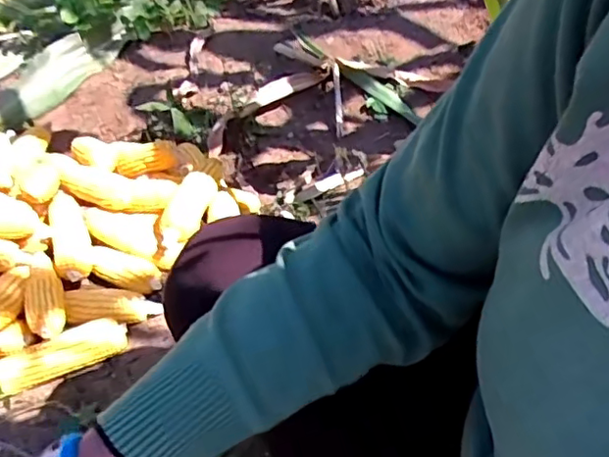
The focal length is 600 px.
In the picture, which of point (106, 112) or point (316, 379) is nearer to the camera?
point (316, 379)

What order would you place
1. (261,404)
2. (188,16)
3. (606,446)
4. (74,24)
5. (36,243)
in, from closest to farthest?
(606,446) → (261,404) → (36,243) → (74,24) → (188,16)

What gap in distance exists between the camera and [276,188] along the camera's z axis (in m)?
1.159

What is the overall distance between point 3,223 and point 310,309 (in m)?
0.718

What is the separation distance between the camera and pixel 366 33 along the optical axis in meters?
1.393

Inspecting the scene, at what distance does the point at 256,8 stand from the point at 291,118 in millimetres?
454

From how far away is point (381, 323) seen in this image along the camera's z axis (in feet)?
1.146

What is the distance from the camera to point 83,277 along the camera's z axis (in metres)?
0.920

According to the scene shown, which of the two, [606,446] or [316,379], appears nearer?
[606,446]

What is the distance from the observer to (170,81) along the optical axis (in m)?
1.389

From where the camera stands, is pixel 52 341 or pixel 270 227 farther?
pixel 52 341

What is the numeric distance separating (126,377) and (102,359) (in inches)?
1.60

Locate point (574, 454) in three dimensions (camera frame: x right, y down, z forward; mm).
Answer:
(96, 80, 210)

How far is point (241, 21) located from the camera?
1539 millimetres

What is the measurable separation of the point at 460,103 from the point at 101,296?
72.2cm

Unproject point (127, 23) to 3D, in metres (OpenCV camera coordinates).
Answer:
(-0.409, -0.478, 1.432)

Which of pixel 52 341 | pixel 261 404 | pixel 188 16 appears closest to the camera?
pixel 261 404

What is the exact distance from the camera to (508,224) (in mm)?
261

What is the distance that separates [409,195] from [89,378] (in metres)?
0.676

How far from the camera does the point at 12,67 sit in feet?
4.584

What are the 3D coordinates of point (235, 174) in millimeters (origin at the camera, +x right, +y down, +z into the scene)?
(-137, -109, 1219)

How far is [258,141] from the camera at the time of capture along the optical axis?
124.9 cm
